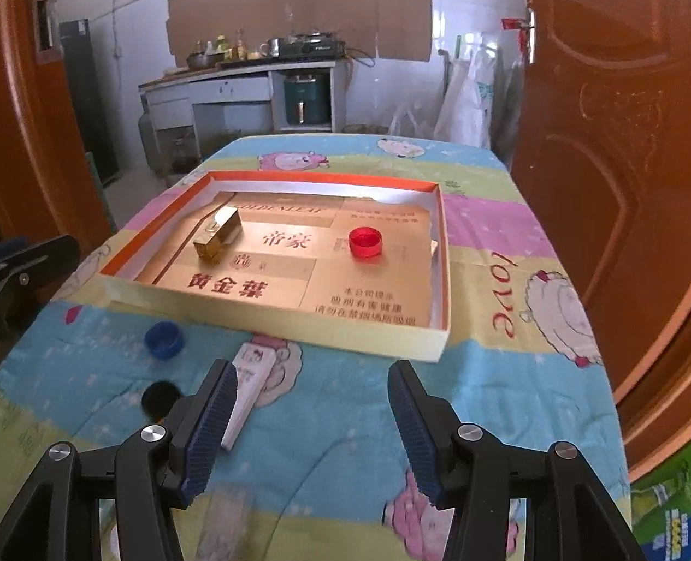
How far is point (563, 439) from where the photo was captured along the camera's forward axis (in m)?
0.172

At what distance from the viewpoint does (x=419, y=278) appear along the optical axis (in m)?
0.288

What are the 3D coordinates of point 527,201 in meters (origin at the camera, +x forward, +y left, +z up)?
(0.909, -0.564, 0.240)

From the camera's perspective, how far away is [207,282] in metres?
0.288

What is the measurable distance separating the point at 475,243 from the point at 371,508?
0.277 metres

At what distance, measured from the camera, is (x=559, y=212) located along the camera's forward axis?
2.346 ft

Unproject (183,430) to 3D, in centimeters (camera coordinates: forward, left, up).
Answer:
(7.3, 4.0, -3.9)

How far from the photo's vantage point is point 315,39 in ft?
4.561

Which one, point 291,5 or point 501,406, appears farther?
point 291,5

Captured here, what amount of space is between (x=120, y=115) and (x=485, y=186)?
294.1 cm

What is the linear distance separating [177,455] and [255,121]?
2.154m

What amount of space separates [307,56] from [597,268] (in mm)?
1523

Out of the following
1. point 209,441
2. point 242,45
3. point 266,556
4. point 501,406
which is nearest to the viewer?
point 209,441

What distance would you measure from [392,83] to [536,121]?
50.43 inches

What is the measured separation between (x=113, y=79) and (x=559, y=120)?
9.895 feet

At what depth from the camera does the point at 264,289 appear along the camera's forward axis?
11.02 inches

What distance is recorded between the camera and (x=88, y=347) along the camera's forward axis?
0.731 feet

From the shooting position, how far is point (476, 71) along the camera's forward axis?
1.133 metres

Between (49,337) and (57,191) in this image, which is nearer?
(49,337)

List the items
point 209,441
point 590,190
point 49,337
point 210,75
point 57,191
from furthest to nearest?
point 210,75 → point 590,190 → point 57,191 → point 49,337 → point 209,441

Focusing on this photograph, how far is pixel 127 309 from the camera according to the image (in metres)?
0.260

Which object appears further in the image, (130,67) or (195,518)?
(130,67)

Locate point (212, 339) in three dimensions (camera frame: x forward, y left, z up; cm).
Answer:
(23.9, 10.0, -4.5)
